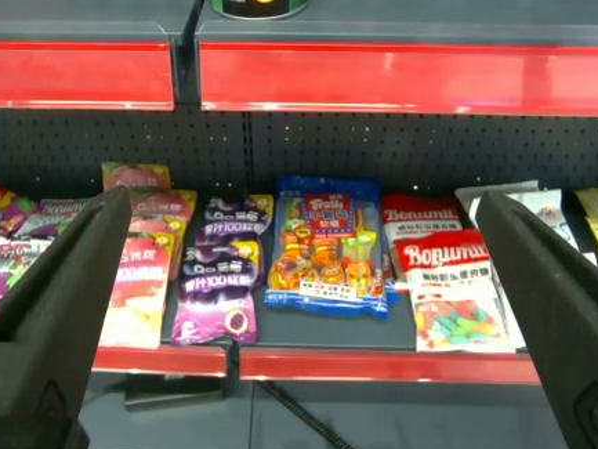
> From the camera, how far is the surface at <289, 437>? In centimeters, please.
86.5 centimeters
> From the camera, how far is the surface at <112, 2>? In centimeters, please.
30.4 centimeters
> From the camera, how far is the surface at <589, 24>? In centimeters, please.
28.1 centimeters
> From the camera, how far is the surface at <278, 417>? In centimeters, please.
88.5 centimeters
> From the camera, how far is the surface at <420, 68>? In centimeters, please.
27.3 centimeters
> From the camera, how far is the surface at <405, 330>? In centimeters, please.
59.7 centimeters
